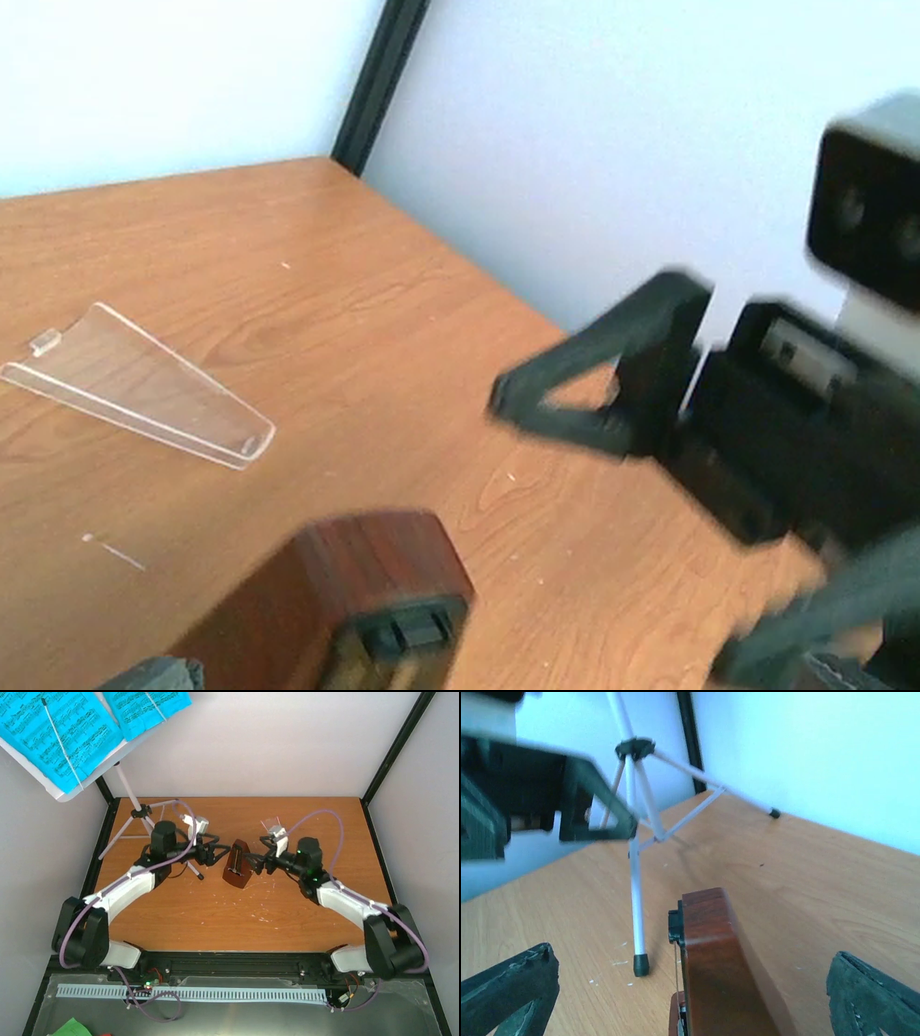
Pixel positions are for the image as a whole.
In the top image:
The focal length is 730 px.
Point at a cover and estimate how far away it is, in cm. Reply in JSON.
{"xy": [136, 382], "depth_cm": 42.9}
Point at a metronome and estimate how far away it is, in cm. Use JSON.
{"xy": [315, 685], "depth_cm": 15.5}
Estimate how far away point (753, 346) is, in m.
0.231
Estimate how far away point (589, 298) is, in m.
0.759
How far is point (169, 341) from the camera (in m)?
0.466
